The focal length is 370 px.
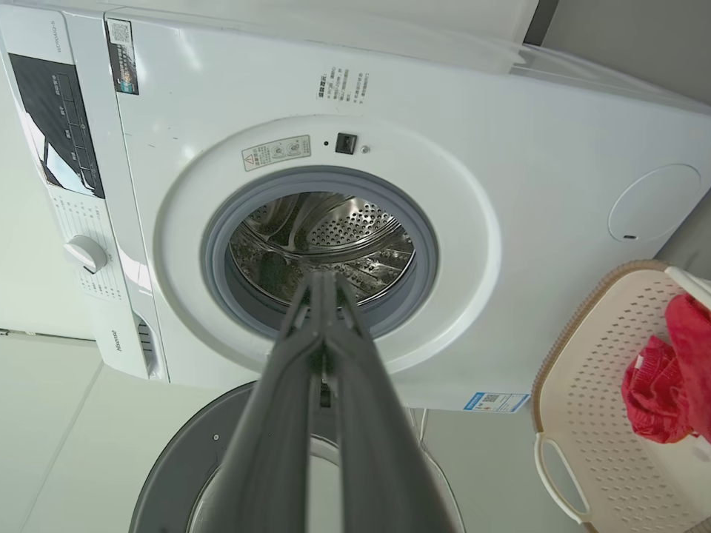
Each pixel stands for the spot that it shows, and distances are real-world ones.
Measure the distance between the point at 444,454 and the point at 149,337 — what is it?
96.1cm

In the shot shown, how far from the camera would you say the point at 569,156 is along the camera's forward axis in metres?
0.43

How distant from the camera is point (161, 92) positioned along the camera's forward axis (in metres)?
0.35

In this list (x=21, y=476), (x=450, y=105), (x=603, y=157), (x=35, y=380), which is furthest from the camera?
(x=35, y=380)

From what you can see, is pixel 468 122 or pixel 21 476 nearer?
pixel 468 122

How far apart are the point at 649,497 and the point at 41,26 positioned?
872 millimetres

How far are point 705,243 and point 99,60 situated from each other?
741mm

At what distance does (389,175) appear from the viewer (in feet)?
1.47

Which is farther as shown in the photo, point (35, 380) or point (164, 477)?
point (35, 380)

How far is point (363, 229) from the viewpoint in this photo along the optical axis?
0.93 metres

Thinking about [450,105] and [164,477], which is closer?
[450,105]

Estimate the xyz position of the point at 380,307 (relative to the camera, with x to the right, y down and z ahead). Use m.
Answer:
(0.041, 0.072, 0.650)

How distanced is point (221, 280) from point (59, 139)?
0.875 ft

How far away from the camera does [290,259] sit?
0.96 metres

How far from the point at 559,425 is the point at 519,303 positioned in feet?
0.60

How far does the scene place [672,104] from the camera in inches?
16.19

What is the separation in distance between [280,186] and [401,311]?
284 mm

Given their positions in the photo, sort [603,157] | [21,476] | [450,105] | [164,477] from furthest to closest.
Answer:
1. [21,476]
2. [164,477]
3. [603,157]
4. [450,105]

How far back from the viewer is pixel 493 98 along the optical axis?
0.38 metres

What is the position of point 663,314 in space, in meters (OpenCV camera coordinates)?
(0.392, 0.061, 0.496)

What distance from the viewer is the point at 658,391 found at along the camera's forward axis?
0.45 m

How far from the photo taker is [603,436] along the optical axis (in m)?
0.55

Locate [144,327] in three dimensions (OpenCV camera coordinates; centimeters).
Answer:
(-35.2, 10.2, 57.9)
